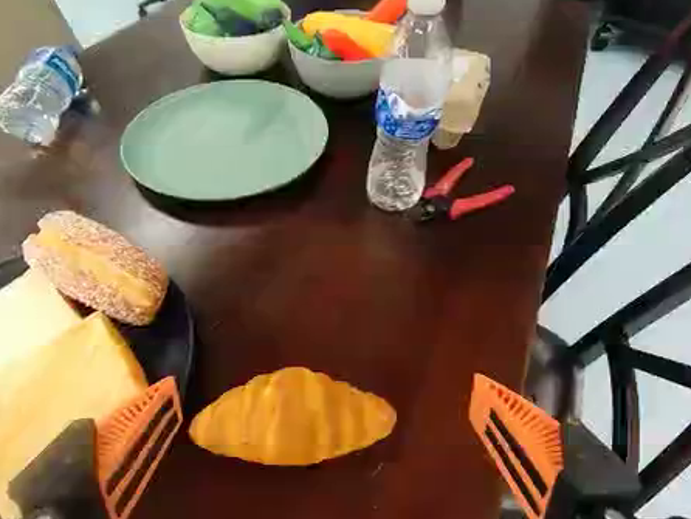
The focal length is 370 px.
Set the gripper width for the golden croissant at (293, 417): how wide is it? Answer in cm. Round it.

About 6 centimetres

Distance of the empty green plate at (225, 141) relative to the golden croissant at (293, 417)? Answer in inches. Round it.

About 15 inches

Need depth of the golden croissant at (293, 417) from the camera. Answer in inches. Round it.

About 10 inches

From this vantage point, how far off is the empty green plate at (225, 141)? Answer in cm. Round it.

About 47 centimetres

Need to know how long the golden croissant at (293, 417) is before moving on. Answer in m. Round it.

About 0.14 metres

